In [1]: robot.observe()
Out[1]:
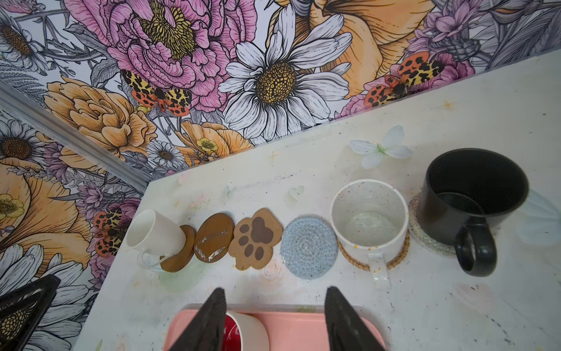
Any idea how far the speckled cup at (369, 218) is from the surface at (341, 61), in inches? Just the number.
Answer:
11.9
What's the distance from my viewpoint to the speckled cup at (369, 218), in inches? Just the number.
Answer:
12.7
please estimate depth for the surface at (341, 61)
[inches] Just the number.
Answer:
15.9
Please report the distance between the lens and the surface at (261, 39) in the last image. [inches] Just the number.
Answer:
15.1
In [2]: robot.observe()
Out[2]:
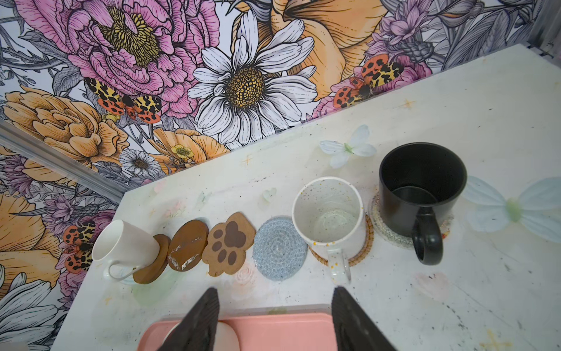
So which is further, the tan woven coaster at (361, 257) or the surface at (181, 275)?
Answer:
surface at (181, 275)
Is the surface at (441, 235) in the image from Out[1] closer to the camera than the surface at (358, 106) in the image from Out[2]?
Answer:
Yes.
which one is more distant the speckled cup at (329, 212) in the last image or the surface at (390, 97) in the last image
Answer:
surface at (390, 97) in the last image
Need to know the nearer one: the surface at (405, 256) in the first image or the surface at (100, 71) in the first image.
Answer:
surface at (405, 256) in the first image
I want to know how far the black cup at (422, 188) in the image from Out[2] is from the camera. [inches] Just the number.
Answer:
11.4
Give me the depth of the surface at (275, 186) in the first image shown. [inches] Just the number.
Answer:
18.4
